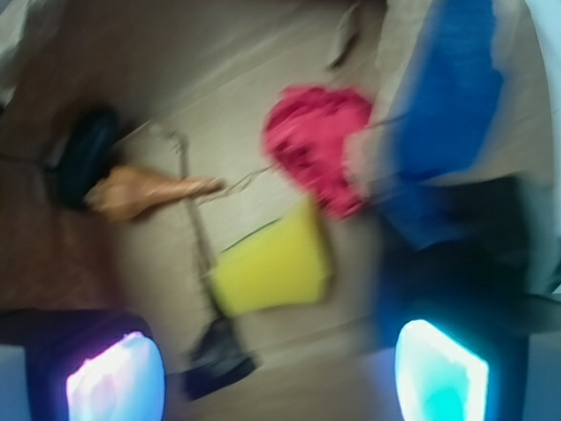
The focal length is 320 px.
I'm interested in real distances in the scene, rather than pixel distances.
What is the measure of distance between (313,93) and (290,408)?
0.163 m

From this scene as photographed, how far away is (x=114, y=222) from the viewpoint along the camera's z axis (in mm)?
200

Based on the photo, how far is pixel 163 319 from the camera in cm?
18.6

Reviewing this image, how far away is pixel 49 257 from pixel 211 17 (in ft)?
0.561

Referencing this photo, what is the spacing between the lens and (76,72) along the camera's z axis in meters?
0.164

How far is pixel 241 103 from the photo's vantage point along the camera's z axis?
0.186 meters

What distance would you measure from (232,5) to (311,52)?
0.170ft

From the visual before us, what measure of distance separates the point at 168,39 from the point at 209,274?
139 millimetres

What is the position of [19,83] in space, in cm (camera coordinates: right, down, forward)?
(-12.6, -6.2, 13.7)

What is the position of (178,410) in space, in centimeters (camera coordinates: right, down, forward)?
(-6.1, 12.1, 18.0)

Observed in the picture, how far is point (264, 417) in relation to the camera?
0.168 m

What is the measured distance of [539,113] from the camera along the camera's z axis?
143mm

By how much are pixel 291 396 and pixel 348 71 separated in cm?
17.7

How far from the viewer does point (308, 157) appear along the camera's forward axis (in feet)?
0.464

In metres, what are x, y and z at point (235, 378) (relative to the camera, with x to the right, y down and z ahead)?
(-0.025, 0.096, 0.174)

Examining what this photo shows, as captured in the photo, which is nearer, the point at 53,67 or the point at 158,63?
the point at 53,67

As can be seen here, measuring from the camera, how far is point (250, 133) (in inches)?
7.22

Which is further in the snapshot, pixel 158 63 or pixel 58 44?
pixel 158 63

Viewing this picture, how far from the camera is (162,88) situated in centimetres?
19.5
